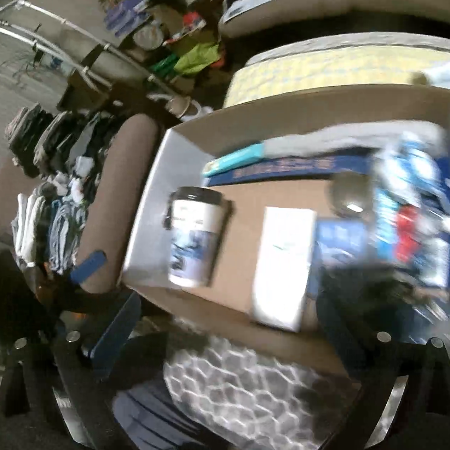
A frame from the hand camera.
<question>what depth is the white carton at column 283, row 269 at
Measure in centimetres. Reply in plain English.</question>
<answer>The white carton at column 283, row 269 has a depth from the camera of 22 centimetres.</answer>
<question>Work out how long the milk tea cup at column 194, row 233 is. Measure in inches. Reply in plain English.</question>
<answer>The longest visible dimension of the milk tea cup at column 194, row 233 is 5 inches.</answer>
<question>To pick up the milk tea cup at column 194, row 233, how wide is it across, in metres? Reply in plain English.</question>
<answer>The width of the milk tea cup at column 194, row 233 is 0.07 metres.</answer>
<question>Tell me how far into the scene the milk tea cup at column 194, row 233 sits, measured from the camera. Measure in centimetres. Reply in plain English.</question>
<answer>Relative to the camera, the milk tea cup at column 194, row 233 sits at a depth of 29 centimetres.</answer>
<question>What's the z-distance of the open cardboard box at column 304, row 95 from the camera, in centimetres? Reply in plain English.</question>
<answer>The estimated depth of the open cardboard box at column 304, row 95 from the camera is 19 centimetres.</answer>
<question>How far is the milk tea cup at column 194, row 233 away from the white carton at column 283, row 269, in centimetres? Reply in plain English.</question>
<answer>A straight line from the milk tea cup at column 194, row 233 to the white carton at column 283, row 269 would be 13 centimetres long.</answer>
